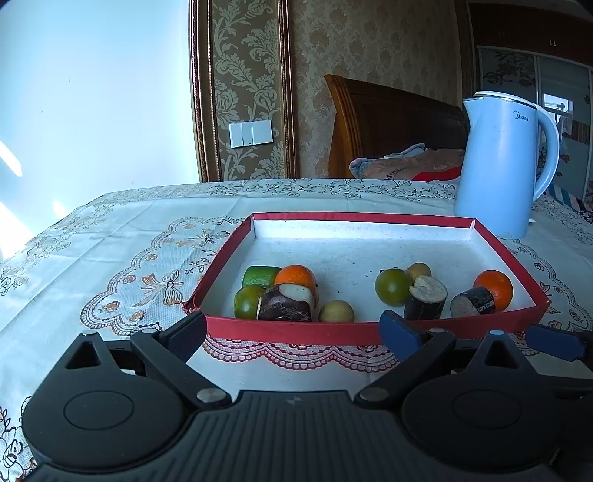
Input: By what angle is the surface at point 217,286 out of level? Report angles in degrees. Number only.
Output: 59
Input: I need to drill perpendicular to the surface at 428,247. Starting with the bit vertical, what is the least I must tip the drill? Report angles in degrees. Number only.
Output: 2
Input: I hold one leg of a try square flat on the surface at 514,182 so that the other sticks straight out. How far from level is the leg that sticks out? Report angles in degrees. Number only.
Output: 8
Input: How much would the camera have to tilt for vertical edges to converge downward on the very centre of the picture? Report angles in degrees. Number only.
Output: 63
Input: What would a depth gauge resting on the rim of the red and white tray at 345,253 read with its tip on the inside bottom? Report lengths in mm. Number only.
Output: 31
